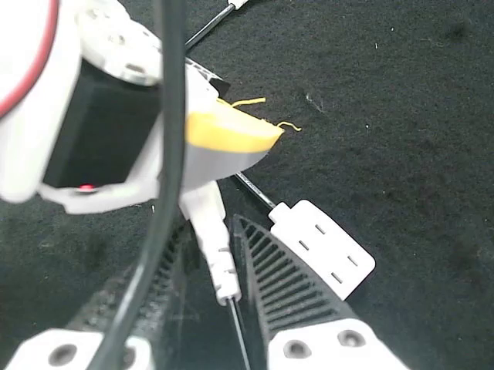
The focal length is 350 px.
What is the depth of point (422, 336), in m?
0.175
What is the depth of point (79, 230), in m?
0.198
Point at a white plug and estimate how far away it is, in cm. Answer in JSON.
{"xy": [218, 263], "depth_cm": 11.7}
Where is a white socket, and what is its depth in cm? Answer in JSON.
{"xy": [328, 247], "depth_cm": 17.4}
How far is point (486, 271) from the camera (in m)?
0.186
